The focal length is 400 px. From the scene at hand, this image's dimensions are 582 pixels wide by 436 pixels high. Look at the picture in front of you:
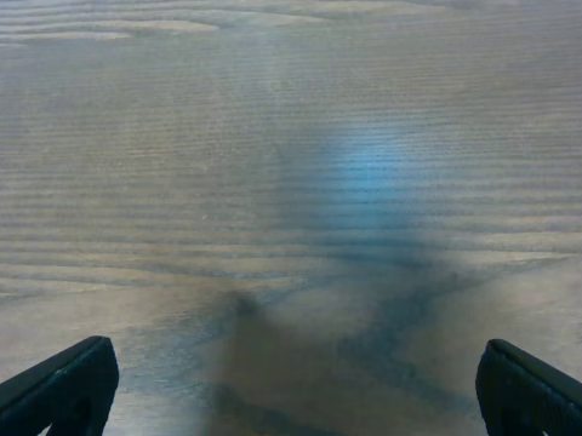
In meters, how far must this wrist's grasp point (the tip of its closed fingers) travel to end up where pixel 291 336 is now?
0.079

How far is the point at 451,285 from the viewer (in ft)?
0.583

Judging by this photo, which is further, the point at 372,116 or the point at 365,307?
the point at 372,116

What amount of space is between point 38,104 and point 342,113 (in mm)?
188

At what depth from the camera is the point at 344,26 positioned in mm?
259

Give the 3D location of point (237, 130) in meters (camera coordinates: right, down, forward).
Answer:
(-0.031, -0.050, 0.225)

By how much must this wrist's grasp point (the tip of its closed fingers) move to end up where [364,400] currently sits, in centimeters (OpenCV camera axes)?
(3.0, 4.0, 6.4)

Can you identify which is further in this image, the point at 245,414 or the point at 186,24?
the point at 186,24

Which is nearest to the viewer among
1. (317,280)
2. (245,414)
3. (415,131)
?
(245,414)

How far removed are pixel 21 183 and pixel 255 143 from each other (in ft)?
0.433

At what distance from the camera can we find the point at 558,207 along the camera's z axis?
0.191m

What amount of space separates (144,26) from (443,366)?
27.8 centimetres

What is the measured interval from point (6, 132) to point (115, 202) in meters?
0.093

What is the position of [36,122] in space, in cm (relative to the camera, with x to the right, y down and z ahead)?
(-15.4, -5.8, 23.7)

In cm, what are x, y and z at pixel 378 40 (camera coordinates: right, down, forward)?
(5.6, -11.4, 25.1)

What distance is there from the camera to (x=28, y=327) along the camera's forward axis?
0.181 metres

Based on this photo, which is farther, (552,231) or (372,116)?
(372,116)

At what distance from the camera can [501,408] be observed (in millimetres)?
85

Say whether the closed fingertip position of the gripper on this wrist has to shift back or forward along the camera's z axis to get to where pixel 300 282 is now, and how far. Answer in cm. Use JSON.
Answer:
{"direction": "forward", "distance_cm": 8.8}

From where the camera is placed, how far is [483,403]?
93 millimetres

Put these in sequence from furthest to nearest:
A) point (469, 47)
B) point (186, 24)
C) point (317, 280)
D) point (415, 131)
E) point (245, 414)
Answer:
1. point (186, 24)
2. point (469, 47)
3. point (415, 131)
4. point (317, 280)
5. point (245, 414)

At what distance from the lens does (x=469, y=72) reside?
0.235 metres

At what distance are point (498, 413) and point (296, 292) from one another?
10.5 centimetres

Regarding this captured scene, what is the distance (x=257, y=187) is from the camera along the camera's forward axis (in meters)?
0.207

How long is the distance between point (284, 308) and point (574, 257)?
13.6 cm

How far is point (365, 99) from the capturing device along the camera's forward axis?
229 mm

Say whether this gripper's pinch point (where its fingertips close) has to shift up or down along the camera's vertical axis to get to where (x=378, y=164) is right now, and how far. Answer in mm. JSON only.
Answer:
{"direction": "up", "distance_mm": 62}
